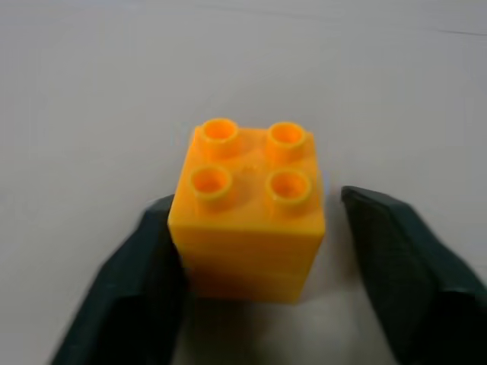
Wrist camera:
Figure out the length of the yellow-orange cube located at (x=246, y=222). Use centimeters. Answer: ~4.6 cm.
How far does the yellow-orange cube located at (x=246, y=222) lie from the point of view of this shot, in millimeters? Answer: ~61 mm.
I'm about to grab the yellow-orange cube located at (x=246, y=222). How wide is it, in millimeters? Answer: ~32 mm.
